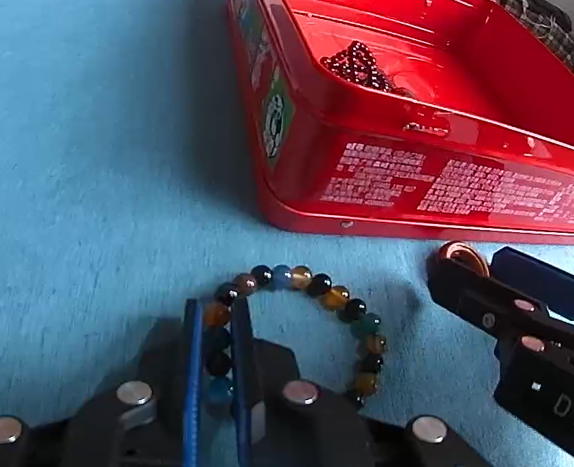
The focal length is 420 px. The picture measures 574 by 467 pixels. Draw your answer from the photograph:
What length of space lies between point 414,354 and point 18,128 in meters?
0.190

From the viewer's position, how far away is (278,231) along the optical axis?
0.535 feet

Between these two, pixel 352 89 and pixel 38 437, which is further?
pixel 352 89

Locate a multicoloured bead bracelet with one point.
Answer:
[351, 310]

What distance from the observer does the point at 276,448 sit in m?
0.068

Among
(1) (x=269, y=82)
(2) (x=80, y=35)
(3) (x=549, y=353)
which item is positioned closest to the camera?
(3) (x=549, y=353)

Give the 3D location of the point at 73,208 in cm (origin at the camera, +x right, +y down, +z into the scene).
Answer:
(-7.8, -0.9, 14.0)

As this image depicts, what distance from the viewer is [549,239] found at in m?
0.212

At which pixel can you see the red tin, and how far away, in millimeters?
[453, 188], 158 millimeters

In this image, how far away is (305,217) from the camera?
0.516 ft

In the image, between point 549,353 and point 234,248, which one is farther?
point 234,248

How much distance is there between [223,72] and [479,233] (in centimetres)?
16.1

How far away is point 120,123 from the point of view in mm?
173

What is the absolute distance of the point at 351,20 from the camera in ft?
1.050

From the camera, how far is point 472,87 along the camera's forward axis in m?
0.326

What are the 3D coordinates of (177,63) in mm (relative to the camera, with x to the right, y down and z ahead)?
(-59, -95, 216)

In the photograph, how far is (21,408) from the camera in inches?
3.68

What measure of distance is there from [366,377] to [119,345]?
0.080 metres

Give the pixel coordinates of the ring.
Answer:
(460, 252)

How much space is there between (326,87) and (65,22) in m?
0.203
